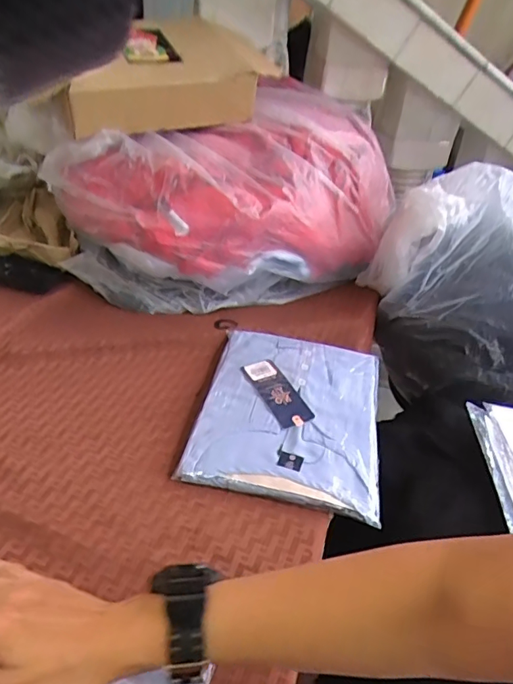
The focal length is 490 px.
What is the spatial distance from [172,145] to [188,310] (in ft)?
0.78

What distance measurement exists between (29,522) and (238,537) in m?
0.20

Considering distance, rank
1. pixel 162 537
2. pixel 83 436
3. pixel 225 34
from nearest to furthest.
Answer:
pixel 162 537 → pixel 83 436 → pixel 225 34

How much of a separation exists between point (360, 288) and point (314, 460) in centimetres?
37.7

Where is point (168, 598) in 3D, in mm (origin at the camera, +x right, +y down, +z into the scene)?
(-57, 166, 320)

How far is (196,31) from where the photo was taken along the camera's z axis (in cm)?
74.7

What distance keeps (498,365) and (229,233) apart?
1.442 ft

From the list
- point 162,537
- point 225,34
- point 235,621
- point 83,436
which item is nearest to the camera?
point 235,621

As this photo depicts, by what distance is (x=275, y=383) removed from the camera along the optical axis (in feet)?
2.04

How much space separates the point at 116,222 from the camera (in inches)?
25.60

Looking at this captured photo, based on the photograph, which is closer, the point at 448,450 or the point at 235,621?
the point at 235,621

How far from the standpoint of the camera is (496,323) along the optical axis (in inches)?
27.79

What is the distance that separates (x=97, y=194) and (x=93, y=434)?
332 millimetres

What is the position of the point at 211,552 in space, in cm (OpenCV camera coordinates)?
(-4.3, 20.2, 47.4)

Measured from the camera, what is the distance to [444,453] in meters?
0.59

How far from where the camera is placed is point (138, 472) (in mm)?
540

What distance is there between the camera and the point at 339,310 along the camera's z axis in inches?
31.04

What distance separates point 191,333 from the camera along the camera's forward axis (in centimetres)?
71.6

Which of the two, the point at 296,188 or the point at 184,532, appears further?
the point at 296,188

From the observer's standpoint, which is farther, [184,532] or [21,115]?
[21,115]

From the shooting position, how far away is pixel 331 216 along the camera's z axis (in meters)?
0.75

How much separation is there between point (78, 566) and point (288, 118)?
664 millimetres

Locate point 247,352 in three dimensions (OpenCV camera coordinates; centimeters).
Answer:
(-1.2, 1.4, 67.9)
